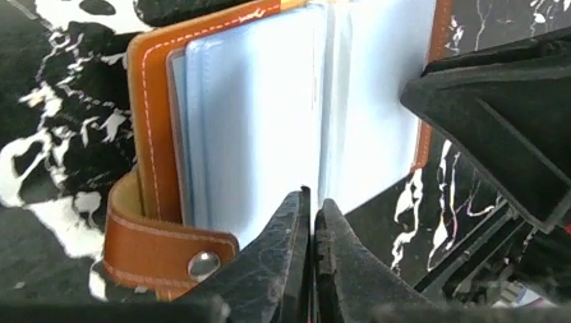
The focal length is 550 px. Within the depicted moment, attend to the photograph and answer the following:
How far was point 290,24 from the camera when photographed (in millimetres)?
179

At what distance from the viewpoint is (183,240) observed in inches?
5.88

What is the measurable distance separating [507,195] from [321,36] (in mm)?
95

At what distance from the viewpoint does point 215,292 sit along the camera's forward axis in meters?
0.08

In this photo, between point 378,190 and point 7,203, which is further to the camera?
point 378,190

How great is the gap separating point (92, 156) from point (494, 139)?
0.14 metres

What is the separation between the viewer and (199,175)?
0.563 feet

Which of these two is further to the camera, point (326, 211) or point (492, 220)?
point (492, 220)

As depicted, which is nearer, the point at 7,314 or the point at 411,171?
the point at 7,314

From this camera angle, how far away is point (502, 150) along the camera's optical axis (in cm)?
20.7

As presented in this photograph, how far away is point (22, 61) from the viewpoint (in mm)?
143

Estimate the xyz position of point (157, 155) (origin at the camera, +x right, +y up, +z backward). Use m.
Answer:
(-0.036, 0.002, -0.158)

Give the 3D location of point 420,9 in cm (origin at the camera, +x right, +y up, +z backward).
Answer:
(5.6, 6.3, -22.4)

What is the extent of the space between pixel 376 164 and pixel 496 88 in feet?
0.22

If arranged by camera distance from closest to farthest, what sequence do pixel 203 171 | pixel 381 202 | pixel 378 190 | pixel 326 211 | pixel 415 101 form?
pixel 326 211 → pixel 203 171 → pixel 415 101 → pixel 378 190 → pixel 381 202

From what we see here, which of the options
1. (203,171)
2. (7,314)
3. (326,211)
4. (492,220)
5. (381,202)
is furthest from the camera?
(492,220)

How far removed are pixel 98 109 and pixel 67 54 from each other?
1.9 cm

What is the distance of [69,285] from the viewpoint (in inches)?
7.10

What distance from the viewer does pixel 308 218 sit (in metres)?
0.14

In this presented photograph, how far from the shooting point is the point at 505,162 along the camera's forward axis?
0.683 ft

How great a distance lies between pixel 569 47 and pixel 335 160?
3.86 inches

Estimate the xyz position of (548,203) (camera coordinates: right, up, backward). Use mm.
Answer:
(96, -15, -196)

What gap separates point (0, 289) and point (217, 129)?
3.06 inches
